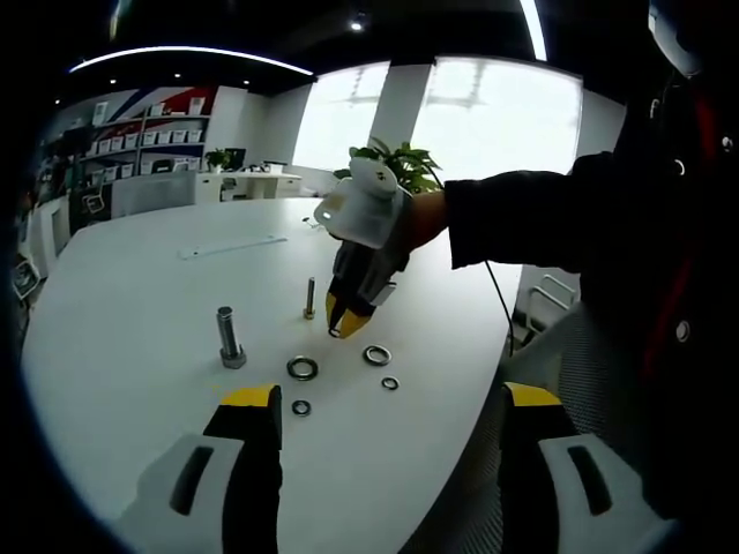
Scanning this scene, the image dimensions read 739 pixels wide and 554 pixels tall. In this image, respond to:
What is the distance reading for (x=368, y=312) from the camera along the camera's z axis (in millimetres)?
266

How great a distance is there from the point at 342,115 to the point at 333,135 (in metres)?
0.337

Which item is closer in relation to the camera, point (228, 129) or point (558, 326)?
point (558, 326)

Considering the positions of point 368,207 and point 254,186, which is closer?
point 368,207

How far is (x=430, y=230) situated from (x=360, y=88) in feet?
11.951

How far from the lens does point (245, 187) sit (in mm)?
2942

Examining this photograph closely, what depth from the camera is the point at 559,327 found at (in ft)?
0.852

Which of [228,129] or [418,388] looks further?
[228,129]

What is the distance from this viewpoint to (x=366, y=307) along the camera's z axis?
0.862 ft

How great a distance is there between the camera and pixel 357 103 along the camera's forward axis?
2.751m

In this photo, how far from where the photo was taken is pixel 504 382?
29.2 centimetres

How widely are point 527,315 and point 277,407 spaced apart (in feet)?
4.956

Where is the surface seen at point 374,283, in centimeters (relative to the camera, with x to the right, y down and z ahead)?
(-1.0, 0.0, 25.1)

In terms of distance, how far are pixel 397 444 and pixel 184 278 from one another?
41.5cm

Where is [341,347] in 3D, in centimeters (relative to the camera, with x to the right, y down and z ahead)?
(-5.3, 8.1, 29.4)

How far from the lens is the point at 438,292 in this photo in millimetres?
521

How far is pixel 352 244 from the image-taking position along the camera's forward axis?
0.271 m

